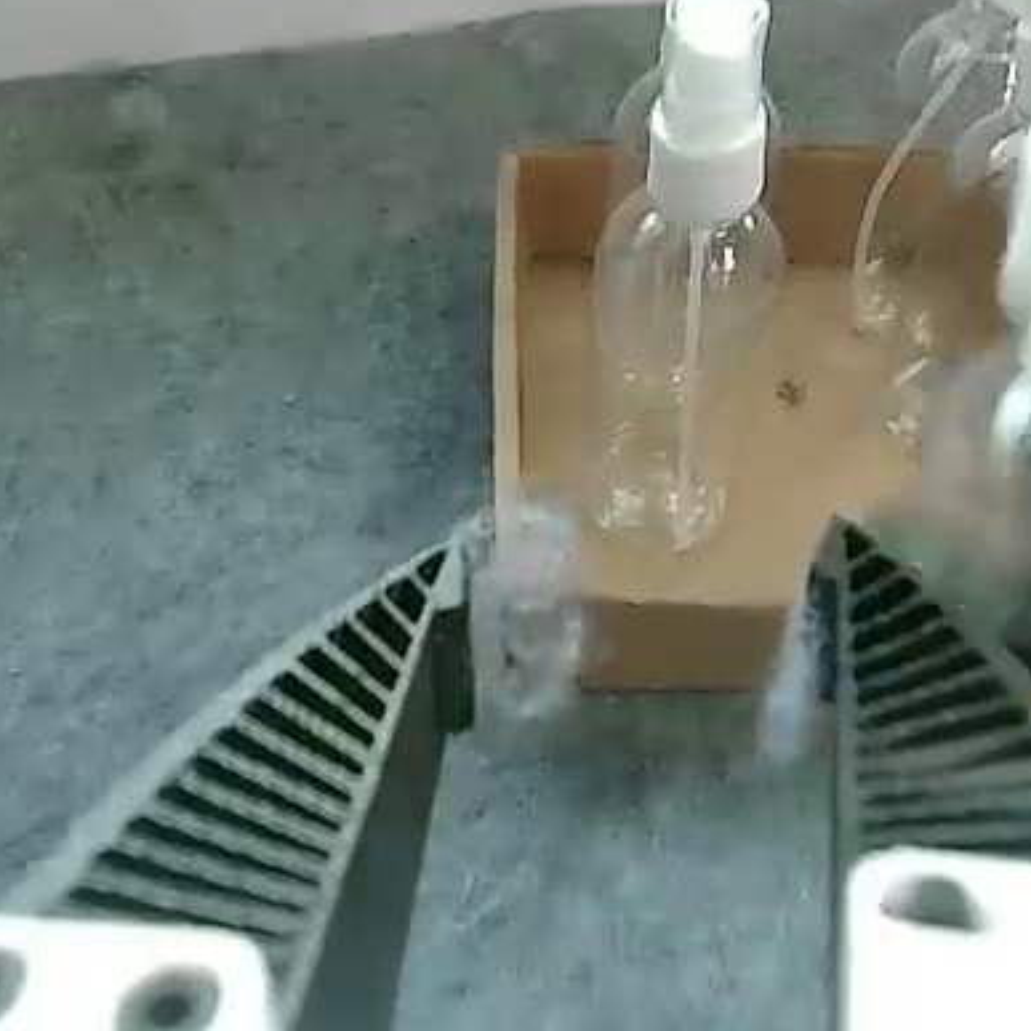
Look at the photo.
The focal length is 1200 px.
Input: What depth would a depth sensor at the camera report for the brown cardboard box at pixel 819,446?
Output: I'd say 32.8 centimetres.
